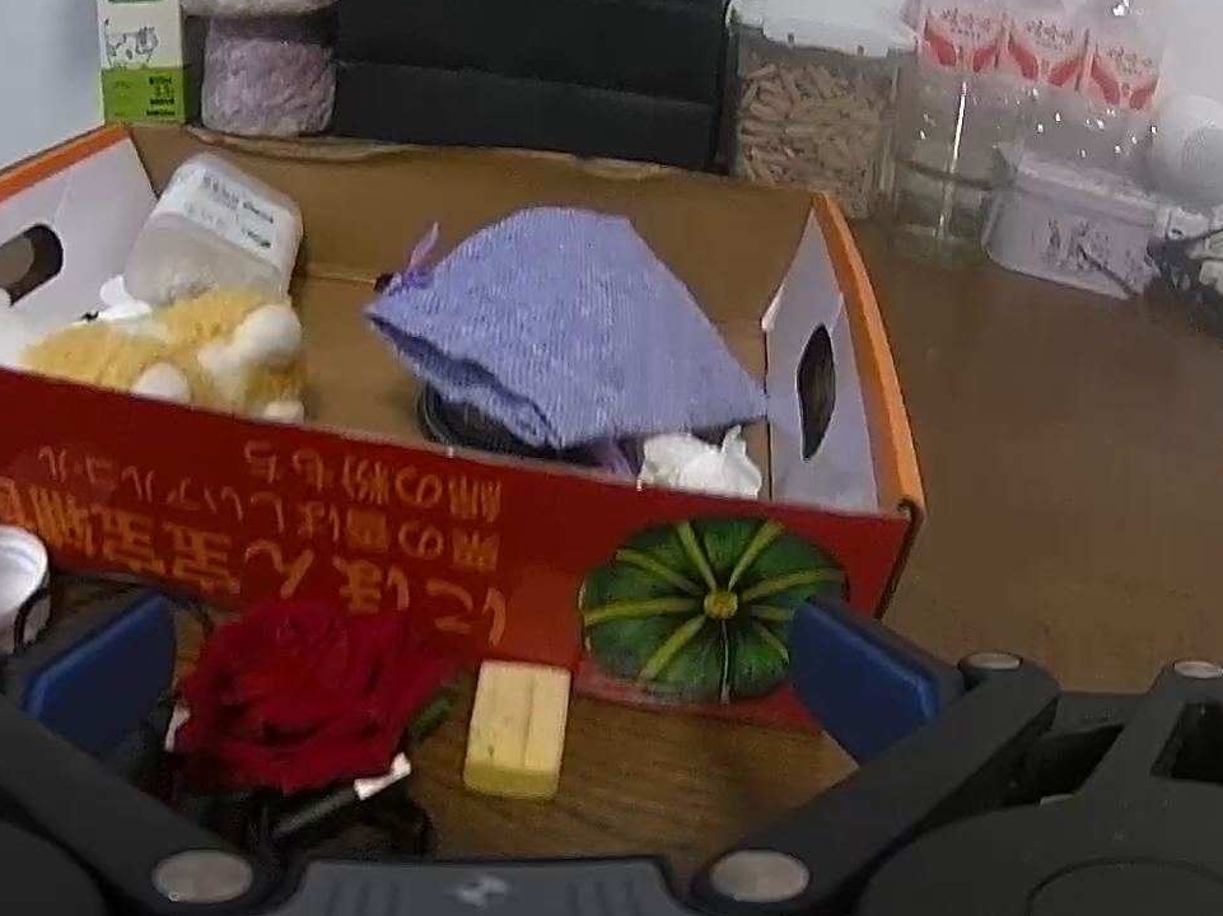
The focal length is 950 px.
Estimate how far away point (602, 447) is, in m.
0.264
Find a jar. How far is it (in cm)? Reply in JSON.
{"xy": [816, 107], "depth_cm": 55.6}
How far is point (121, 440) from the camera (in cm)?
22.2
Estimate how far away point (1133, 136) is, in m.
0.539
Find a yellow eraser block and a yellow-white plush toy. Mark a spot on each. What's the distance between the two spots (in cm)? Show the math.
Yellow eraser block: at (517, 730), depth ≈ 20.9 cm
Yellow-white plush toy: at (180, 349), depth ≈ 27.4 cm
Gap in the image plane ≈ 13.4 cm
Depth gap = 27.4 − 20.9 = 6.5 cm
Straight-line distance = √(gap in the image plane² + depth gap²) = √(13.4² + 6.5²) = 14.9 cm
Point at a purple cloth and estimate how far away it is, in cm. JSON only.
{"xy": [561, 323], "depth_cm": 29.1}
